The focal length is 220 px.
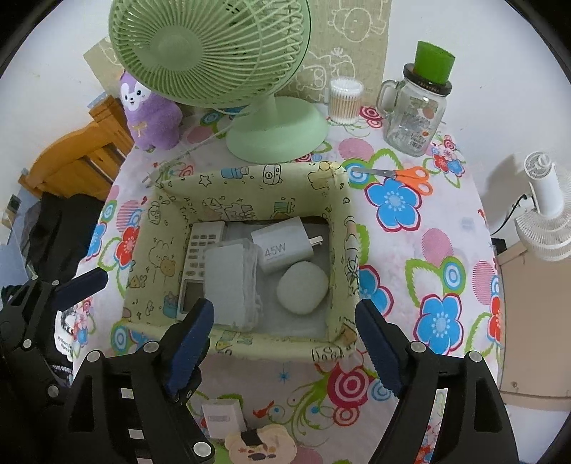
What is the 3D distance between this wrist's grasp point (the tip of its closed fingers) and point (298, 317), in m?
0.10

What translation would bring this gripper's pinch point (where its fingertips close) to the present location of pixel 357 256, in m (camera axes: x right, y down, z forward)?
(0.050, -0.028, 0.017)

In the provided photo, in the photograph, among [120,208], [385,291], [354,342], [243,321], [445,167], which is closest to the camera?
[354,342]

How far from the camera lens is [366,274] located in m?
0.24

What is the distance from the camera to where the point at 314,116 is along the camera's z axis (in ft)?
1.04

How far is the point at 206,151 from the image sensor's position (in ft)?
1.13

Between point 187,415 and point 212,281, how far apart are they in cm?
14.7

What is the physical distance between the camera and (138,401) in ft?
0.15

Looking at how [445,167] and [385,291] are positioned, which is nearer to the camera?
[385,291]

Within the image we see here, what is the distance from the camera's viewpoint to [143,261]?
17.9 cm

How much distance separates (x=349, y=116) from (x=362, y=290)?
0.926ft

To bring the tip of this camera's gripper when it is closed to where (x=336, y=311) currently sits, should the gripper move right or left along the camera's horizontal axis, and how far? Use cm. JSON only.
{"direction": "right", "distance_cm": 4.2}

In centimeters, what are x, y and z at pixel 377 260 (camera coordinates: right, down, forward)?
(11.0, 1.8, 24.1)

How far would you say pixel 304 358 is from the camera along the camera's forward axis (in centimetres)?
12.6

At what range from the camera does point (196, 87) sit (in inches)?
6.41

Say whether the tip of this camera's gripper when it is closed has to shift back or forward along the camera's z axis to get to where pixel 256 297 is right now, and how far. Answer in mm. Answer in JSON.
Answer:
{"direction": "forward", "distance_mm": 71}

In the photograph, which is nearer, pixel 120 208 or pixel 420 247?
pixel 420 247

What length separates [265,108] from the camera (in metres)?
0.29

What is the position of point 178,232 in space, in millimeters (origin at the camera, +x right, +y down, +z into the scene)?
(-123, -14, 237)

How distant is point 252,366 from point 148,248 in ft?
0.54

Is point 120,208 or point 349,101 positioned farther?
point 120,208

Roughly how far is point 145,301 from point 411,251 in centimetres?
30.0

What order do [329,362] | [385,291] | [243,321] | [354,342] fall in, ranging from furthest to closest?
[385,291] > [329,362] > [243,321] > [354,342]

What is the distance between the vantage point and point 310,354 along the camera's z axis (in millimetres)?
126

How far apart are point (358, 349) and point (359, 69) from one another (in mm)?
438

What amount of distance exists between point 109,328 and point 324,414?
32.9 cm

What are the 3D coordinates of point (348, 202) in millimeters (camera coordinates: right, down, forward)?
(50, -33, 163)
